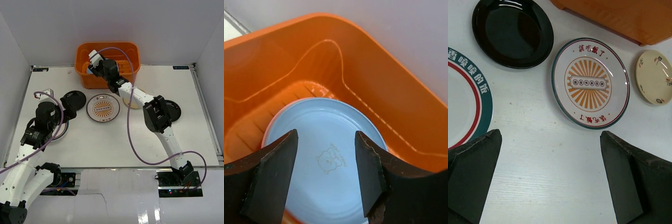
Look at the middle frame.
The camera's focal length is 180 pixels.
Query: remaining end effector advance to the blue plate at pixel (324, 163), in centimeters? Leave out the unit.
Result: 3.4
